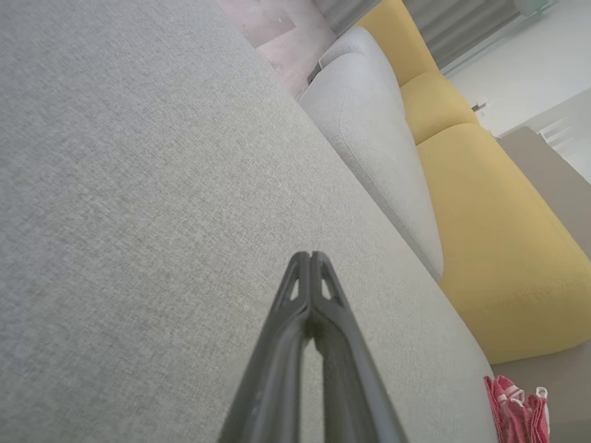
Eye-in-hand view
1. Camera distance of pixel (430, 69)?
The z-distance from the camera to pixel (430, 69) is 256.6 centimeters.
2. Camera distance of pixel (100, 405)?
Measured from the camera, pixel (100, 405) is 11.5 centimeters away.
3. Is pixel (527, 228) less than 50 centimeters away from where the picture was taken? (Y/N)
N
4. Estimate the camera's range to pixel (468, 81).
The image puts pixel (468, 81) at a depth of 261.4 centimeters.
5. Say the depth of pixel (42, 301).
The range from the camera to pixel (42, 301) is 11.5 centimeters.
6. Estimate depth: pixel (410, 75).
Relative to the camera, pixel (410, 75) sits at a depth of 259.9 centimeters.
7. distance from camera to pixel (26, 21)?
Pixel (26, 21) is at a depth of 15.7 centimeters.
